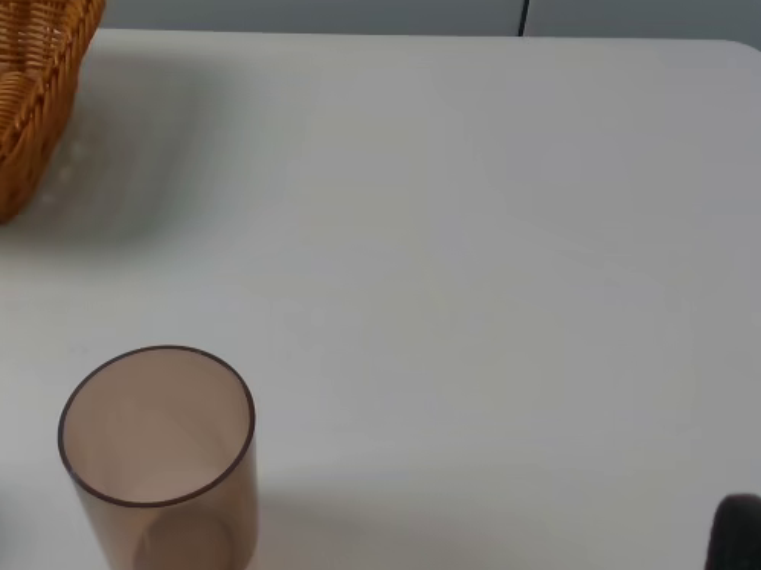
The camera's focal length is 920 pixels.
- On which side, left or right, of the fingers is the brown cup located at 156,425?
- left
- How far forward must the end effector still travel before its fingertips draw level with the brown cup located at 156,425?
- approximately 22.9 centimetres
